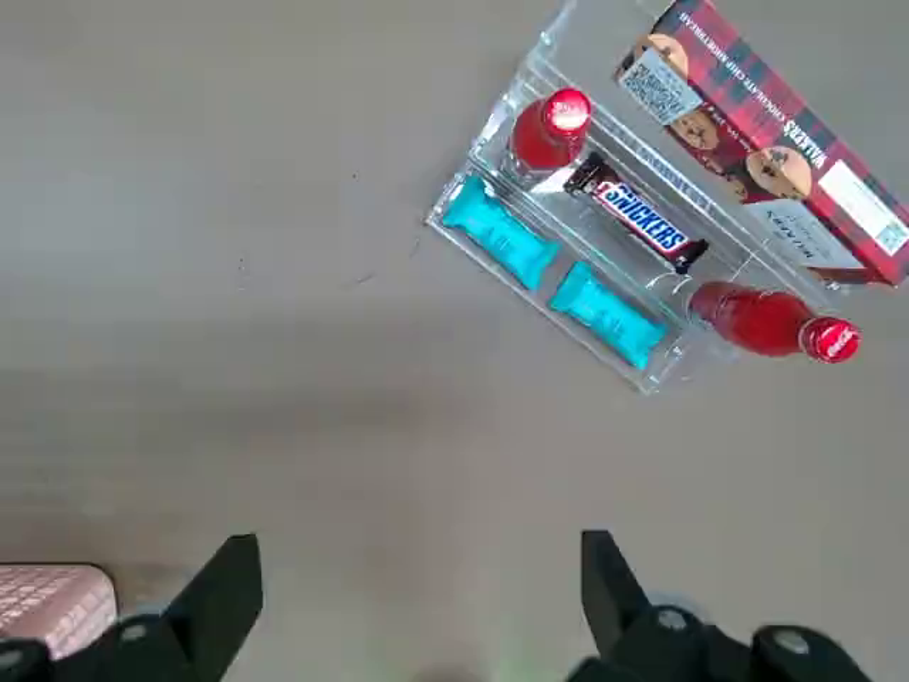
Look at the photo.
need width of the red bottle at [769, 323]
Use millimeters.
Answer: 49mm
